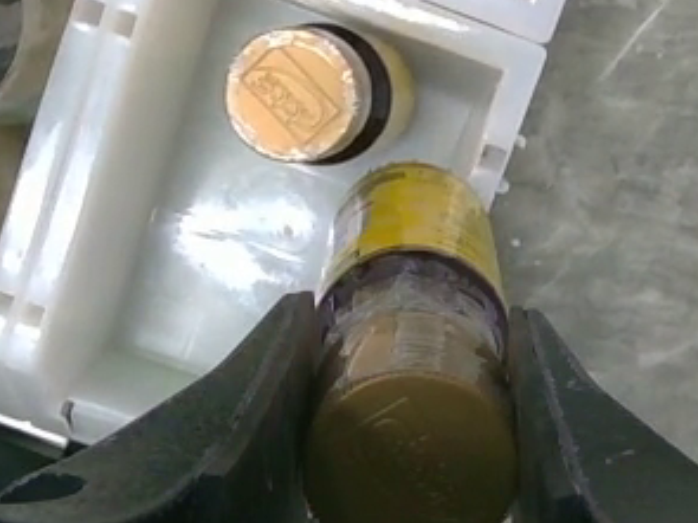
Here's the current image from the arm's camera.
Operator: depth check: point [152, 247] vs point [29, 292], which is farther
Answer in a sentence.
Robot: Between point [29, 292] and point [152, 247], the one that lies farther from the camera is point [152, 247].
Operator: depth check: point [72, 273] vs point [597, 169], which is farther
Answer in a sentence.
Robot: Between point [597, 169] and point [72, 273], the one that lies farther from the camera is point [597, 169].
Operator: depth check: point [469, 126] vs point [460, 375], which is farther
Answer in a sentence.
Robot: Between point [460, 375] and point [469, 126], the one that lies farther from the camera is point [469, 126].
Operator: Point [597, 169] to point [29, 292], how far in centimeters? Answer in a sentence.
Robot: The distance of point [597, 169] from point [29, 292] is about 19.8 centimeters.
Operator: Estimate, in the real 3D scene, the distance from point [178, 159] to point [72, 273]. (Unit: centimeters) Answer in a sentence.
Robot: As the crow flies, point [178, 159] to point [72, 273] is 8.0 centimeters.
